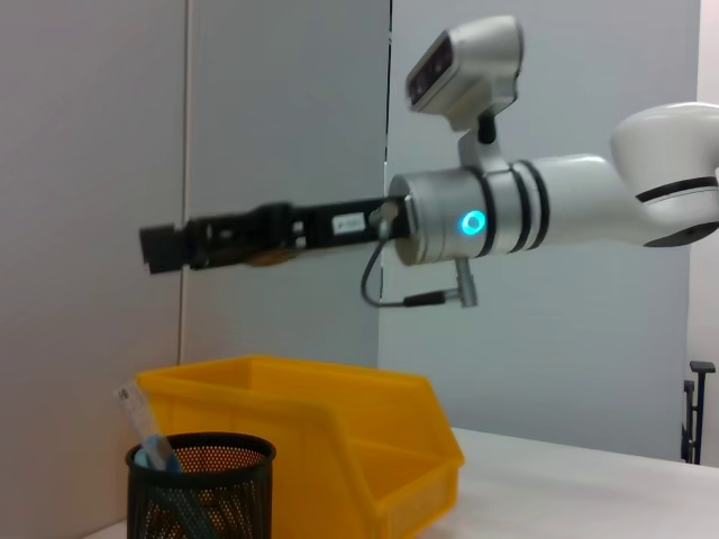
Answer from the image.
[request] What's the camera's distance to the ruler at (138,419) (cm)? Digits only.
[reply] 38.0
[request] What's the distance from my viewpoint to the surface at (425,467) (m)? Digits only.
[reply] 0.541
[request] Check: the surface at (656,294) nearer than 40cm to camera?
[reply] no
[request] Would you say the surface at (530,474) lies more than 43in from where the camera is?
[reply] no
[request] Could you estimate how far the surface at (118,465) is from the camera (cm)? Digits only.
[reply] 55.2
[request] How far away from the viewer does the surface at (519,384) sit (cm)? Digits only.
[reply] 90.8
